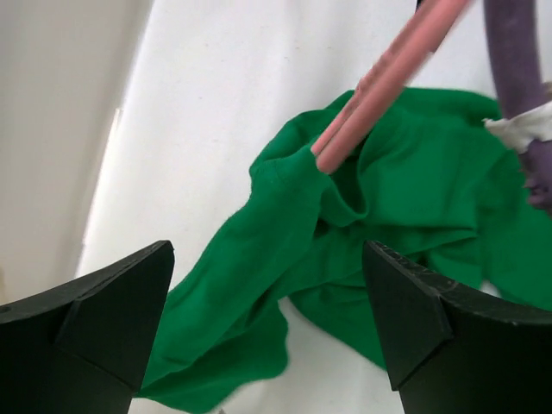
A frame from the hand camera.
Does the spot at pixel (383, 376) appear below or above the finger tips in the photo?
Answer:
Below
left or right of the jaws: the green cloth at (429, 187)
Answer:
Right
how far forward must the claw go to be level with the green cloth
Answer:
0.115 m
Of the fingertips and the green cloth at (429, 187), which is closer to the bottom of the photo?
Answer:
The fingertips
